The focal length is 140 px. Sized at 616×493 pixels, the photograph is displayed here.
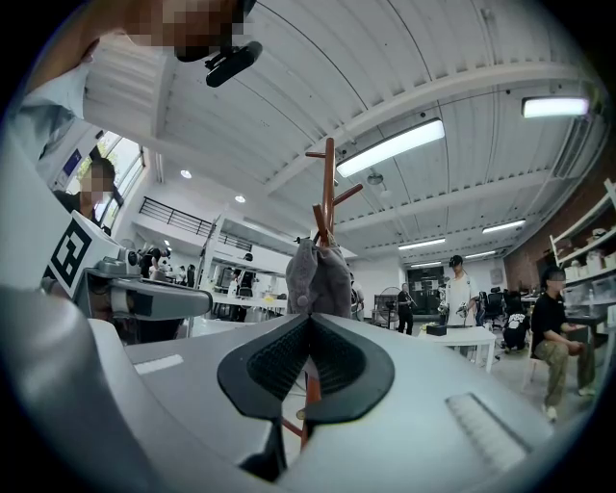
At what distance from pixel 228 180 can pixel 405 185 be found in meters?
3.20

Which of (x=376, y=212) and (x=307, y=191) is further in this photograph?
(x=376, y=212)

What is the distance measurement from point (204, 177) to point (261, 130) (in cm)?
169.5

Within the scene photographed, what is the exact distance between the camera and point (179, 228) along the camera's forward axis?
175.62 inches

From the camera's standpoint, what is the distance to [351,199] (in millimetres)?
2690

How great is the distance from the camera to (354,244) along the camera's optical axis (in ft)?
15.74

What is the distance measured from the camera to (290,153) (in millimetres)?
1832

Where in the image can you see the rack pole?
[327, 182]

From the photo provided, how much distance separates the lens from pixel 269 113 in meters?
1.28

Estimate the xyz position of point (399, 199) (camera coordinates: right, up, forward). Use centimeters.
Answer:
(174.2, 85.8, 246.7)

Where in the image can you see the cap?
(320, 279)

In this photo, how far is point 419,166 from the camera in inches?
65.74

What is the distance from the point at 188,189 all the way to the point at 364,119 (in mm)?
3713

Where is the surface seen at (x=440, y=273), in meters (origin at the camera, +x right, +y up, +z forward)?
(5.650, -1.276, 4.948)

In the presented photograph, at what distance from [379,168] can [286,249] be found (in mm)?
1914

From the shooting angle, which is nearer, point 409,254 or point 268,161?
point 268,161

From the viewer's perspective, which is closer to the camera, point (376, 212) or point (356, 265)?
point (376, 212)

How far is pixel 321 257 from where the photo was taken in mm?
270

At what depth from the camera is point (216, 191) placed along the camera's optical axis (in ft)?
9.08
